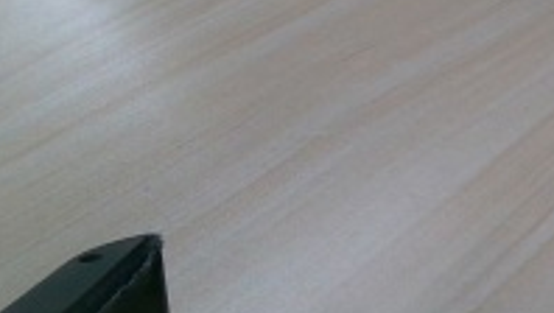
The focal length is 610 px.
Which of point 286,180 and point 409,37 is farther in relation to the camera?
point 409,37

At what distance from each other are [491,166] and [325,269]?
58 millimetres

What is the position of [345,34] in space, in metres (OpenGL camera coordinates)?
(0.023, 0.039, -0.202)

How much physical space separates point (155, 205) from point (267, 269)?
3.4 centimetres

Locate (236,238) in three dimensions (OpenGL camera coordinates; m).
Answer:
(-0.010, -0.021, -0.156)

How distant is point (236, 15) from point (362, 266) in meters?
0.098

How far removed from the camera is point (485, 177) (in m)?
0.166

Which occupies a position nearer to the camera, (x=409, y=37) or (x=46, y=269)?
(x=46, y=269)

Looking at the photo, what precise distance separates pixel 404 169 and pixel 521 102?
0.048 meters

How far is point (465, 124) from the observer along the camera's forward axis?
17.8 cm

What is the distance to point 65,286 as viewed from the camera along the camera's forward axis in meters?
0.076

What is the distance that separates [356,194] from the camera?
0.163 m

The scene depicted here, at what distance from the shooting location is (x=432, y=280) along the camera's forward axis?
0.146 meters

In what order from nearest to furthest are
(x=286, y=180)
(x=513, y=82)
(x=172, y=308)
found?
(x=172, y=308)
(x=286, y=180)
(x=513, y=82)

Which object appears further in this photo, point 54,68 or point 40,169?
point 54,68

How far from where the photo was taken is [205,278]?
14.9 cm

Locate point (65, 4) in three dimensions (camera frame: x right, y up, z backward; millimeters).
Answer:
(-64, 47, -209)

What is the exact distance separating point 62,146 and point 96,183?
0.016 m

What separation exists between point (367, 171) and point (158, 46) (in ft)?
0.253

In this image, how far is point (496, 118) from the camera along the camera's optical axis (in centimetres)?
17.9

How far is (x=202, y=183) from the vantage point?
16.6 cm

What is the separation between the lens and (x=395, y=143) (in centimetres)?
17.3

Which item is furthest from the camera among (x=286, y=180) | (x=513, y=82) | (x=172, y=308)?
(x=513, y=82)
